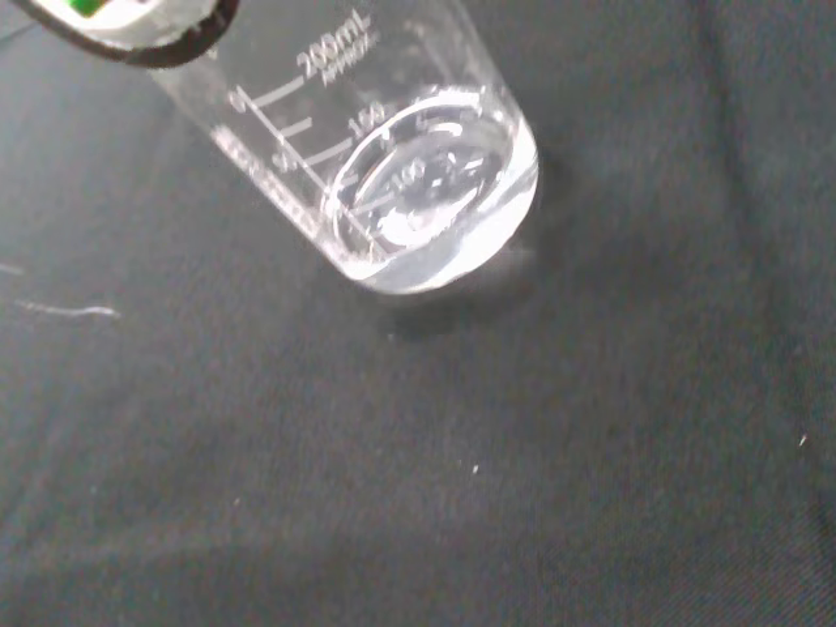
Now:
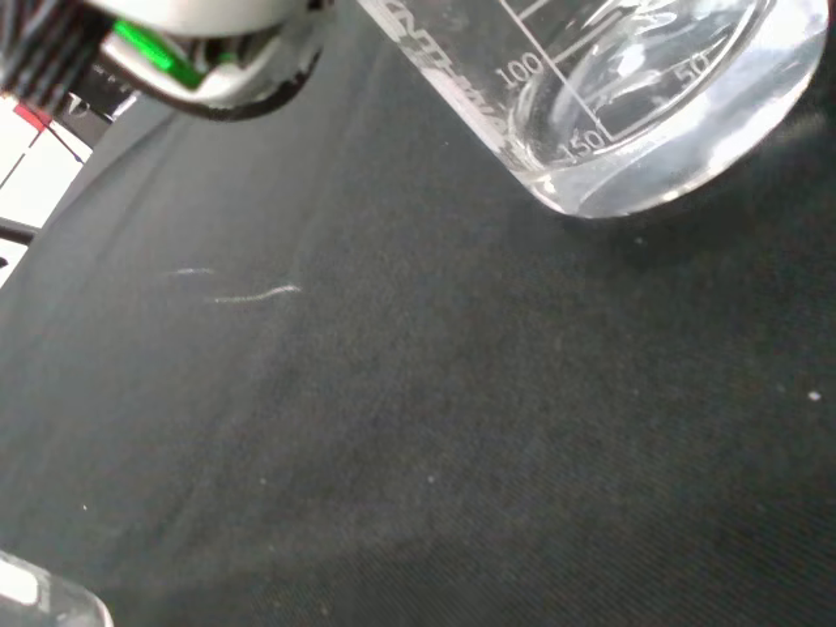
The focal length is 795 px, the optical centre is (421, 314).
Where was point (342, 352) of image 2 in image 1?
[161, 383]
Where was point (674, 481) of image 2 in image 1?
[396, 517]
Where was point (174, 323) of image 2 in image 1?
out of view
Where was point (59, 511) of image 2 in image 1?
out of view
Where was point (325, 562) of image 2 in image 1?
[154, 560]
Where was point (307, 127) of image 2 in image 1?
[115, 135]
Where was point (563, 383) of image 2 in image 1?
[333, 438]
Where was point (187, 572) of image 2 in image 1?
[28, 562]
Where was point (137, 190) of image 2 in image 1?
out of view
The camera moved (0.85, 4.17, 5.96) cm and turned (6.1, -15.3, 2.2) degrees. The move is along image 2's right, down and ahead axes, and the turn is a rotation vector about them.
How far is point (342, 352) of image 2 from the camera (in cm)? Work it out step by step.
Same point in image 1: (161, 383)
Lens distortion: small
Corrected for the turn = (161, 383) rotated by (-6.1, 15.3, -2.2) degrees = (384, 470)
Parallax in y = 470 - 352 = 118 px
Pixels from centre = 470 - 314 = 156 px
Depth = (focal length * move down - pixels from centre * move ahead) / parallax = (795 * 4.17 - 156 * 5.96) / 118 = (3315.15 - 929.76) / 118 = 2385.39 / 118 = 20.2 cm
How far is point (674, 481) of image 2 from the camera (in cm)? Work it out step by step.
Same point in image 1: (396, 517)
Lens distortion: small
Corrected for the turn = (396, 517) rotated by (-6.1, 15.3, -2.2) degrees = (625, 615)
Parallax in y = 615 - 481 = 134 px
Pixels from centre = 615 - 314 = 301 px
Depth = (focal length * move down - pixels from centre * move ahead) / parallax = (795 * 4.17 - 301 * 5.96) / 134 = (3315.15 - 1793.96) / 134 = 1521.19 / 134 = 11.4 cm
